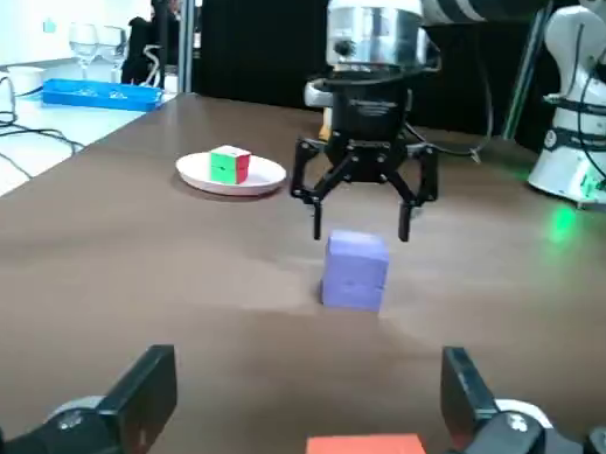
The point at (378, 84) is 22.2cm above the tabletop.
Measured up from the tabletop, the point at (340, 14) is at 28.0cm.
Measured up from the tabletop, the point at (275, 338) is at 0.0cm.
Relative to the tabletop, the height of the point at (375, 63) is 23.9cm.
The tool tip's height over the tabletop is 15.8cm.
